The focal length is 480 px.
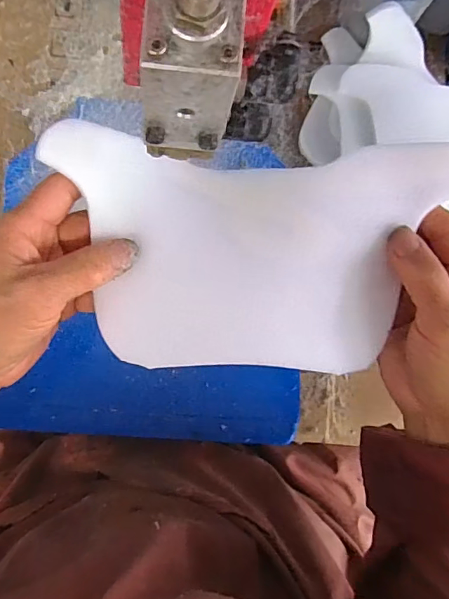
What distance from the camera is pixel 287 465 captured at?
20.30 inches

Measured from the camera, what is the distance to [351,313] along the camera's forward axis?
0.293 m

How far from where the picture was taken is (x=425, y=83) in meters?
0.517

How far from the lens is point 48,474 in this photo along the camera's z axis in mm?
474

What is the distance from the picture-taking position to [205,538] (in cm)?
36.1

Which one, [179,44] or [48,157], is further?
[48,157]

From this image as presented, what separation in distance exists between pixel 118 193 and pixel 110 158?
20 millimetres

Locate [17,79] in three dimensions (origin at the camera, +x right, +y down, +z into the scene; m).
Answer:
(-0.207, -0.220, 0.459)

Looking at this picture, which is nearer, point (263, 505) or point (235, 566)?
point (235, 566)

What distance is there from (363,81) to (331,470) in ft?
1.312

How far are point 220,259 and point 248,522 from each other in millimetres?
258

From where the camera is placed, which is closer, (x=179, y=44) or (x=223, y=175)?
(x=179, y=44)

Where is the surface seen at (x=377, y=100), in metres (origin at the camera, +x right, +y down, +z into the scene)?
(0.151, -0.200, 0.496)

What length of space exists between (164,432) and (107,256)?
0.789ft

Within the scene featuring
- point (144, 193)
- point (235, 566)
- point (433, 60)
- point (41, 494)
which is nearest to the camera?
point (144, 193)

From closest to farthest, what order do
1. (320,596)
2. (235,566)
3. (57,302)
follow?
1. (57,302)
2. (235,566)
3. (320,596)

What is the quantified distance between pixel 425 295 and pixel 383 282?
2.7 cm

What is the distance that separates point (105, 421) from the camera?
44.6cm

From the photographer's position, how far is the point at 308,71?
0.528 metres

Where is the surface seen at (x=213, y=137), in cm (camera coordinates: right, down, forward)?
(-0.6, -7.0, 20.5)

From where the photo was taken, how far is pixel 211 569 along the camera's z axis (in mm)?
348

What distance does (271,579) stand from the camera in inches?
15.47

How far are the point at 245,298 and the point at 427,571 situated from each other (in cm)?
22.1
